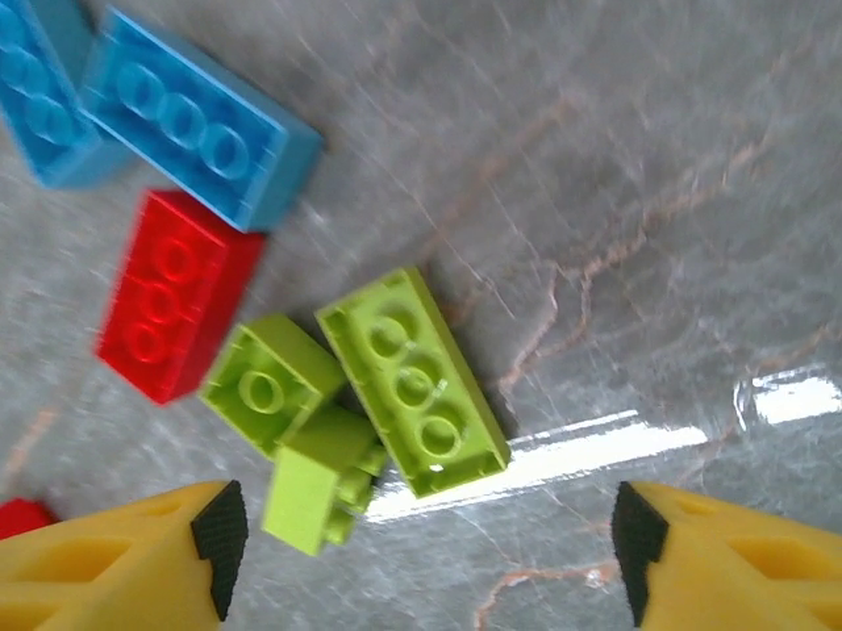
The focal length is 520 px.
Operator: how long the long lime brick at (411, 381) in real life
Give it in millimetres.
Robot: 63 mm
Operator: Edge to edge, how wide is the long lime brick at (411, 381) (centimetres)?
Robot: 3.3 cm
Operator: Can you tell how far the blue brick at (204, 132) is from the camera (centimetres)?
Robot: 14.2 cm
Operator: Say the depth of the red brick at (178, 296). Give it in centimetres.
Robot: 16.0 cm
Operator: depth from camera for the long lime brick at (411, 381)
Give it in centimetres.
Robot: 15.0 cm
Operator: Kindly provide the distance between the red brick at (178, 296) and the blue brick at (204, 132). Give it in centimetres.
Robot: 5.1 cm
